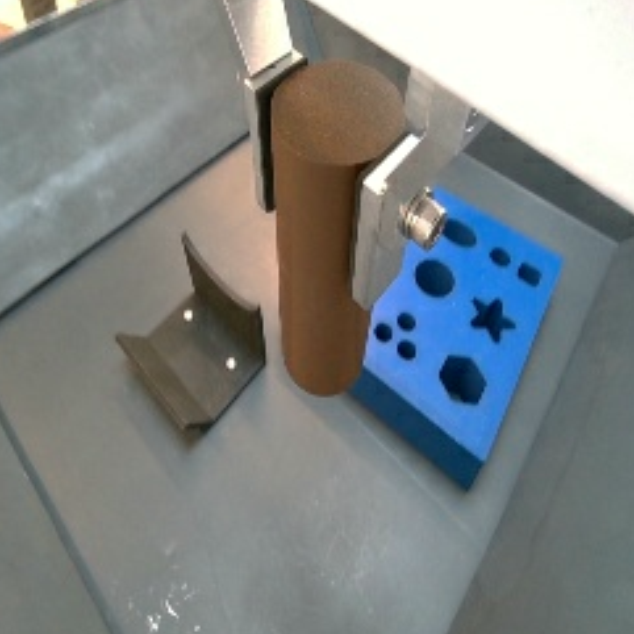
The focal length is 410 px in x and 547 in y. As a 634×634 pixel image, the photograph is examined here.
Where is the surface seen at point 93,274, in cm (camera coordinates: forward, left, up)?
(51.8, 28.8, 4.1)

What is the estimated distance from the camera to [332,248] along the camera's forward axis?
0.425 feet

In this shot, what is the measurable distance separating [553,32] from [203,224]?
0.54m

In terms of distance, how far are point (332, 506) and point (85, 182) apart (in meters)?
0.45

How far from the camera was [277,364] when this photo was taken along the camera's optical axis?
1.496ft

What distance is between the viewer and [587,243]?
1.804 feet

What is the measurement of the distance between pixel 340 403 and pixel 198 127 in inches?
15.71

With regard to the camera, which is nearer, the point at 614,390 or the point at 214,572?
the point at 214,572

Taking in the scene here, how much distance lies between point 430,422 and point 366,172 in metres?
0.29

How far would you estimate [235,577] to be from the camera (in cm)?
35.2

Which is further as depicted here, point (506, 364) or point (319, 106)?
point (506, 364)

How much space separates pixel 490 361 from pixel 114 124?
0.53 m

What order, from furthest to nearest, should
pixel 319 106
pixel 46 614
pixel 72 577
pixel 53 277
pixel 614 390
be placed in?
pixel 53 277 > pixel 614 390 > pixel 72 577 > pixel 46 614 > pixel 319 106

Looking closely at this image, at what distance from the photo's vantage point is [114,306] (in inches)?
19.42

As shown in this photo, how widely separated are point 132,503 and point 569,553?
36.8cm

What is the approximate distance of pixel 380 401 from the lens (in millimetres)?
409

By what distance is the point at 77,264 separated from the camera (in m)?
0.53

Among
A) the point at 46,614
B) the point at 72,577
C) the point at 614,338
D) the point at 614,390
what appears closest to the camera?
the point at 46,614

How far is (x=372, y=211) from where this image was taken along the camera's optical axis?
0.355 feet

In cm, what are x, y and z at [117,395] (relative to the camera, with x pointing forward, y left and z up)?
(43.4, 21.5, -6.4)

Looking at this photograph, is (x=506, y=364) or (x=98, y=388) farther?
(x=98, y=388)

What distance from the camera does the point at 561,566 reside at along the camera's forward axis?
308 millimetres

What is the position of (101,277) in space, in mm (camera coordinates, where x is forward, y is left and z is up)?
(515, 276, 38)
